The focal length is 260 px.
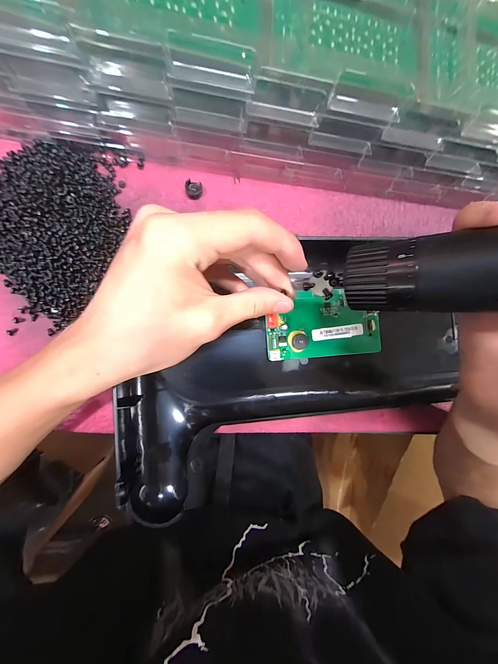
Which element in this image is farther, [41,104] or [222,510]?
[222,510]

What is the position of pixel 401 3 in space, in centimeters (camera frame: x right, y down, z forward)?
(11.0, -23.6, 19.0)

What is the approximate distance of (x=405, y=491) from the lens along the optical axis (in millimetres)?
475

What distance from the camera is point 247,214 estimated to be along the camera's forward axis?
0.121m

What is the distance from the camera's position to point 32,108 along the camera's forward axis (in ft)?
0.601

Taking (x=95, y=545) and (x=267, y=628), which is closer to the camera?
(x=267, y=628)

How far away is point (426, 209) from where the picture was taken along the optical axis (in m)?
0.269

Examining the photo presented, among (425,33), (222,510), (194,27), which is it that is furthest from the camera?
(222,510)

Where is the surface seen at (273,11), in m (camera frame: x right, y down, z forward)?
(0.016, -0.211, 0.174)

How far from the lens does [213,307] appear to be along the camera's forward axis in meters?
0.141

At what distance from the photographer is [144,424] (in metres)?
0.207

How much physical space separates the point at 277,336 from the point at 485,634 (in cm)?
26.1

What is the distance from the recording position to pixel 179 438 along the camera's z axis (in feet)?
0.728

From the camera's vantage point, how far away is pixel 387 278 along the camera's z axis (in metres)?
0.117

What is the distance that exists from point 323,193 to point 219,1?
145 mm

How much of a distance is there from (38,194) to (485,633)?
454 mm

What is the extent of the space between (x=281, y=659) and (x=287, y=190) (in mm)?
362

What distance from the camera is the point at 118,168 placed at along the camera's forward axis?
221mm

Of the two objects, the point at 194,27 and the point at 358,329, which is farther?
the point at 358,329

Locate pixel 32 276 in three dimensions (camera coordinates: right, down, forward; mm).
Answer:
(-161, -41, 197)

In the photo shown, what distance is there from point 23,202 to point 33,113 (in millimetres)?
63

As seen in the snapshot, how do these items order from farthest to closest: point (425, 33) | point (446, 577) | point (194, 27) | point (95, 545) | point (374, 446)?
point (374, 446) → point (95, 545) → point (446, 577) → point (425, 33) → point (194, 27)

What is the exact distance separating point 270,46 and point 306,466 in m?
0.499
